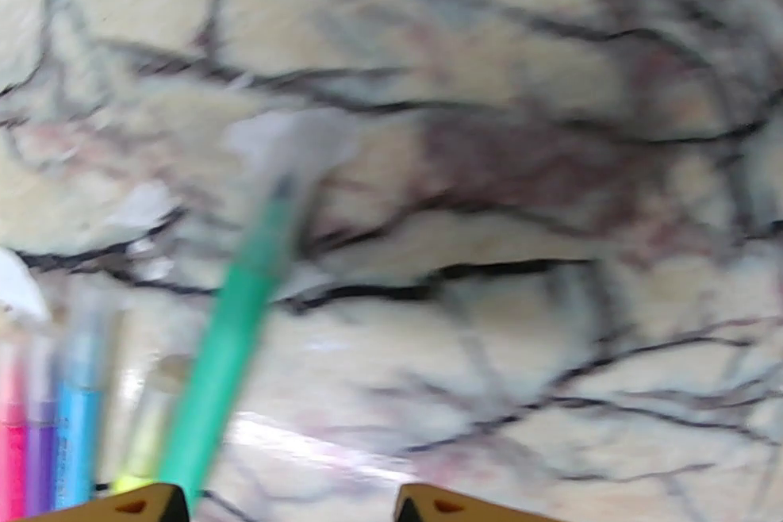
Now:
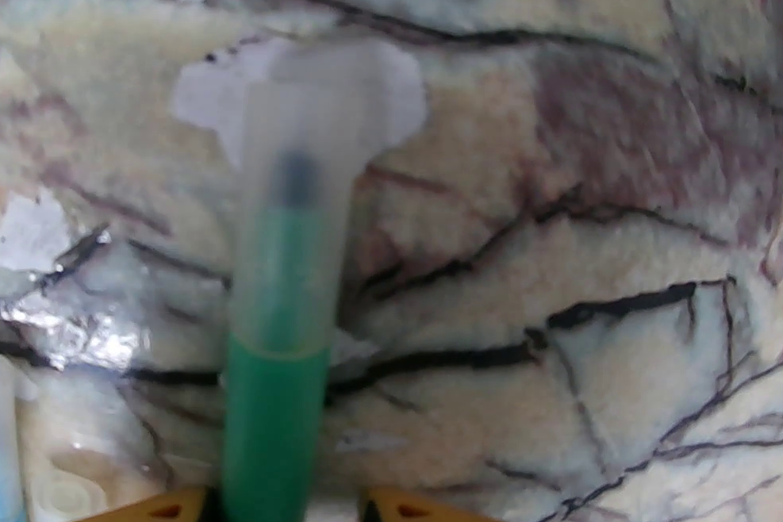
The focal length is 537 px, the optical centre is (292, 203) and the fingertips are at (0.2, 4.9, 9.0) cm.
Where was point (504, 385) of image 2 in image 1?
[411, 313]
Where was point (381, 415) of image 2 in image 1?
[335, 325]
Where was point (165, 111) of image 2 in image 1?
[223, 144]
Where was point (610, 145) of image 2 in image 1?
[475, 165]
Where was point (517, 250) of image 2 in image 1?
[414, 225]
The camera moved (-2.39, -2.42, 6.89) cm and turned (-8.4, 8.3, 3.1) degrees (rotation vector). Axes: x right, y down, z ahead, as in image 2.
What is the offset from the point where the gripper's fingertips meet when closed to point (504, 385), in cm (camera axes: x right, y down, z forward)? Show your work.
Match in image 1: (411, 313)
Lens distortion: too large to triangulate
Estimated depth: about 8.5 cm
Right of the camera: about 3.7 cm
Down from the camera: about 3.2 cm
Offset = (right, down, depth) - fingertips = (3.7, 3.2, 8.5) - (0.2, 4.9, 9.0) = (3.5, -1.7, -0.5) cm
If I closed now, would that point be between the fingertips? maybe
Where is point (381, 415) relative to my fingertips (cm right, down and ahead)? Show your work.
Match in image 1: (335, 325)
Lens distortion: small
With the camera's turn undone = (335, 325) rotated by (8.4, -8.3, -3.1) degrees = (261, 244)
Disparity in y = 244 - 415 = -171 px
Pixels from centre = 244 - 203 = 41 px
Depth = (focal length * move down - pixels from centre * move ahead) / disparity = (537 * (-2.42) - 41 * 6.89) / (-171) = (-1299.54 - 282.49) / (-171) = -1582.03 / (-171) = 9.3 cm
Right of the camera: about 1.7 cm
Down from the camera: about 3.9 cm
Offset = (right, down, depth) - fingertips = (1.7, 3.9, 9.3) - (0.2, 4.9, 9.0) = (1.5, -1.0, 0.3) cm
If I closed now, would that point be between the fingertips? maybe
